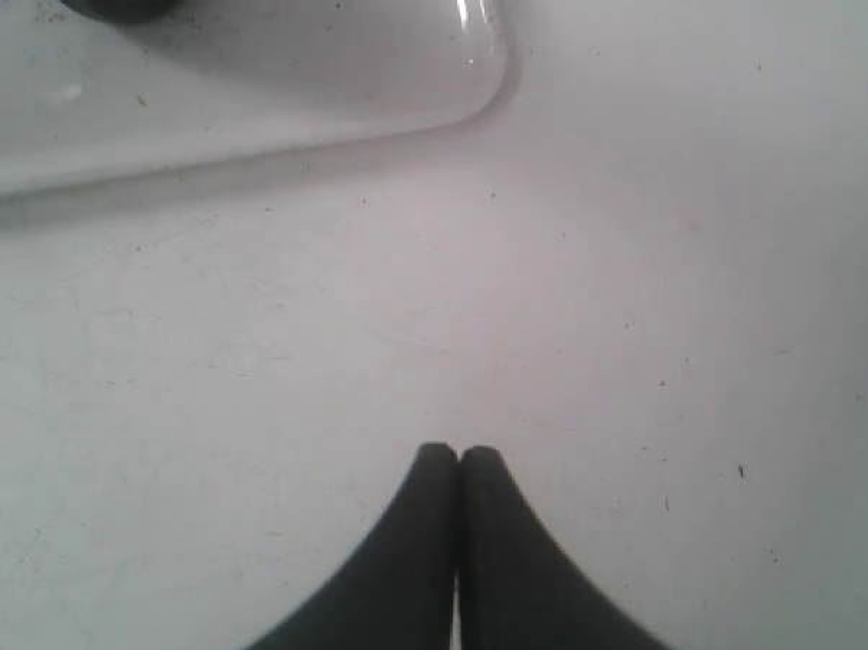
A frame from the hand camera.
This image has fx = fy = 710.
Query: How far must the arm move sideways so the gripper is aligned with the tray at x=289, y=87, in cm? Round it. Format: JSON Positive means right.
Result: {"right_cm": -7}
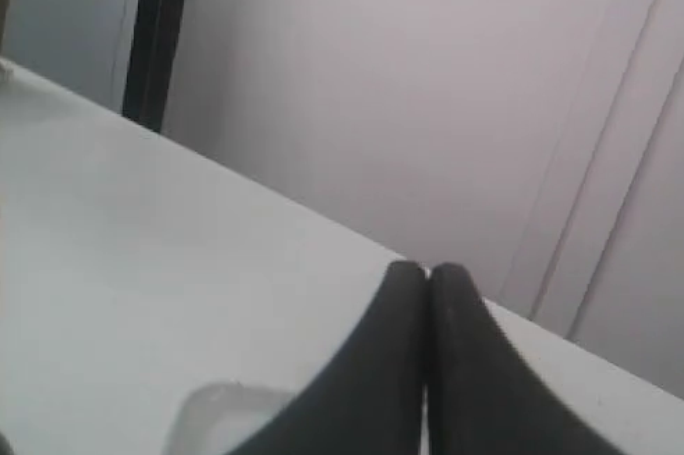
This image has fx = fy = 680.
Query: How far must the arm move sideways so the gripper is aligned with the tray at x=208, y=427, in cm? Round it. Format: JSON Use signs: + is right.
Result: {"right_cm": -13}
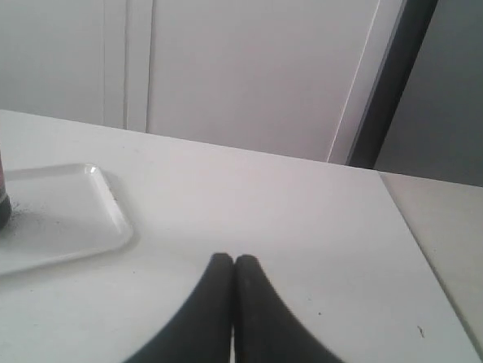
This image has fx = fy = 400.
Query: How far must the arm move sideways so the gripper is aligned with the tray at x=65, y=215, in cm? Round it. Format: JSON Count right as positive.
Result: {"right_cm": -20}
